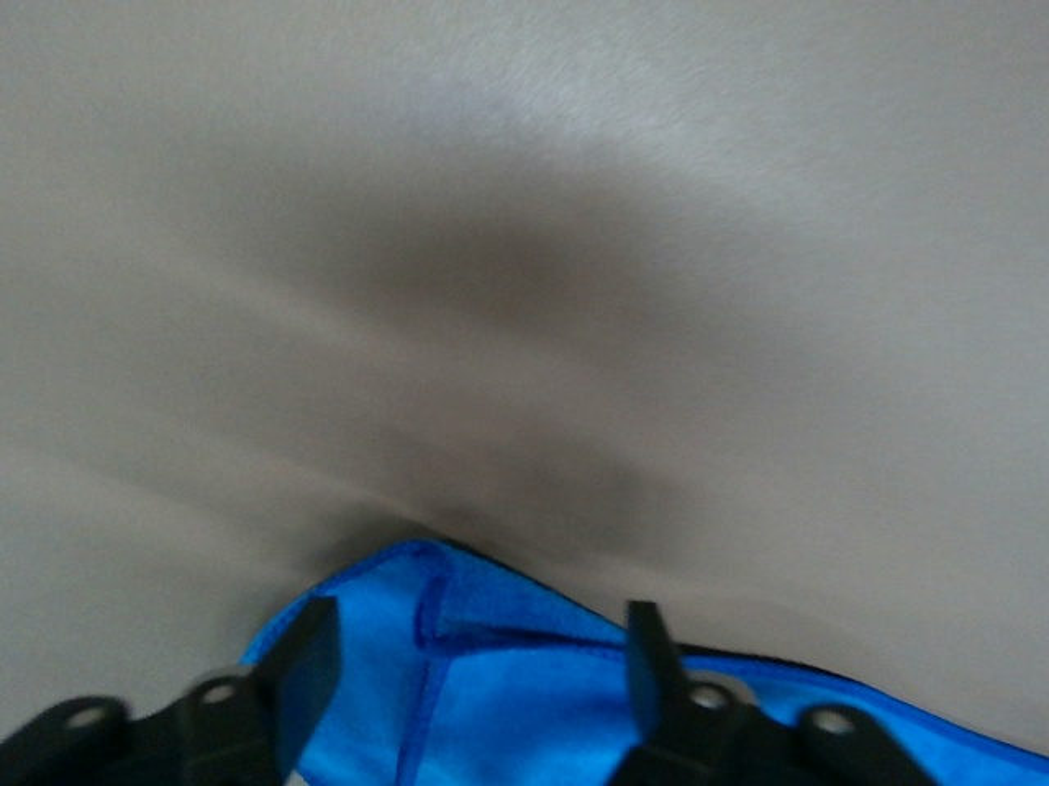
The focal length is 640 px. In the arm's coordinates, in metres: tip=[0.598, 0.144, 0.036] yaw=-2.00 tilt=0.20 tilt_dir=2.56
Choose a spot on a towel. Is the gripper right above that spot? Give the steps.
Towel: pixel (494, 703)
Where the gripper would land: (495, 562)
Error right in the picture ≈ -0.001 m
Error up in the picture ≈ -0.051 m
Picture right, in the arm's axes = (cos(yaw), sin(yaw)) = (cos(-2.00), sin(-2.00)) = (-0.416, -0.909)
Picture up, in the arm's axes = (-sin(yaw), cos(yaw)) = (0.909, -0.416)
Move = error right × picture right + error up × picture up = -0.001 × (-0.416, -0.909) + (-0.051) × (0.909, -0.416) = (-0.046, 0.022) m
Goal = tip + move = (0.598, 0.144) + (-0.046, 0.022) = (0.552, 0.166) m
Length of the move = √((-0.046)² + 0.022²) = 0.051 m
Lined up (within 0.02 m)? 0.051 ≥ 0.02, so no
